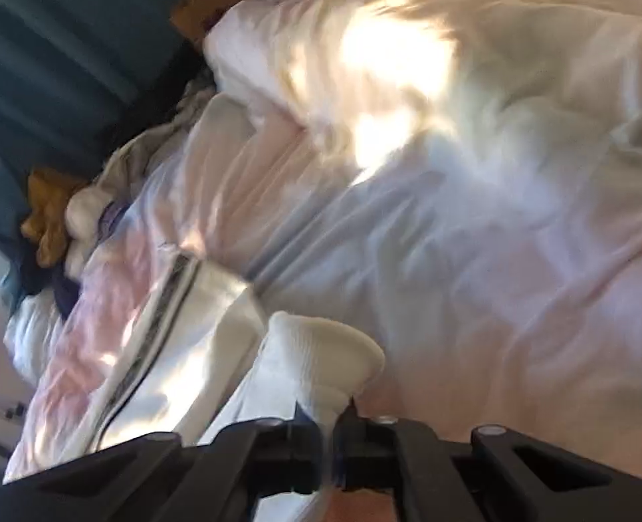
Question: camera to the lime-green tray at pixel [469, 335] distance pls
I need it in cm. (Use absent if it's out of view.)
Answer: absent

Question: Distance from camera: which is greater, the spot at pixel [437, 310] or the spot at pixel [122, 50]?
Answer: spot at pixel [122, 50]

